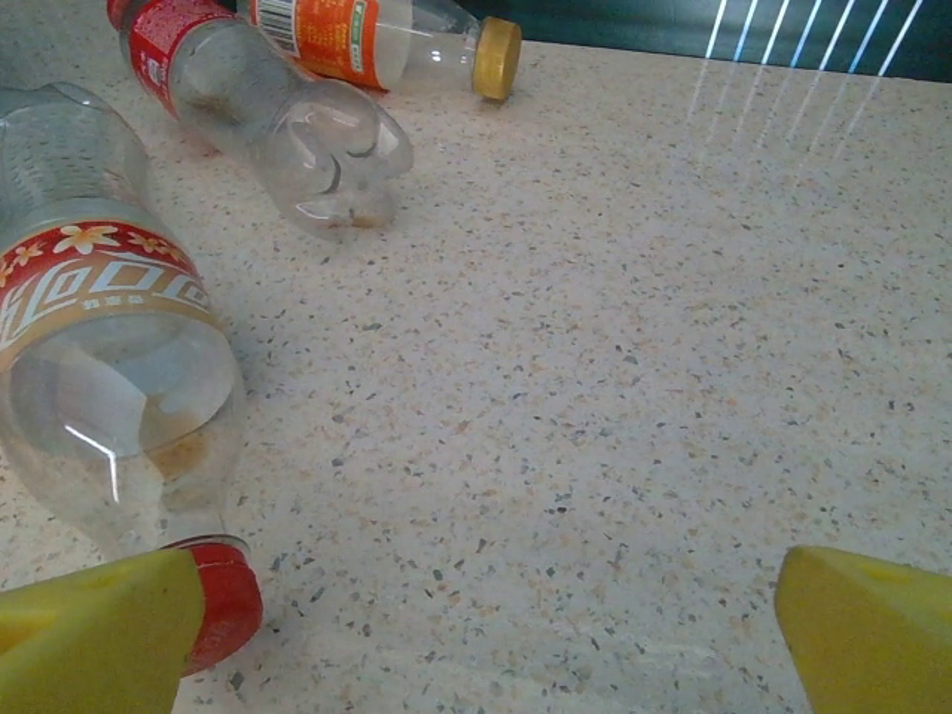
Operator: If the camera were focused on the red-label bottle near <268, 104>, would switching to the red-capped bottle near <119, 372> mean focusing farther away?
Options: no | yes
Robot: no
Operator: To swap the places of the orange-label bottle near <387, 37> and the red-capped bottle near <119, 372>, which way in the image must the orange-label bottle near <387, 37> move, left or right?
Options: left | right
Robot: left
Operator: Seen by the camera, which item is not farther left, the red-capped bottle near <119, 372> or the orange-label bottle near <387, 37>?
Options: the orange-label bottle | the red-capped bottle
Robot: the orange-label bottle
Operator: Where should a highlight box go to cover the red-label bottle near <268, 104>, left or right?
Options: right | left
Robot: left
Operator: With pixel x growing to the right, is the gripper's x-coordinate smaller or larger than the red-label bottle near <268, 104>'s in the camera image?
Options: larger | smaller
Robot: larger
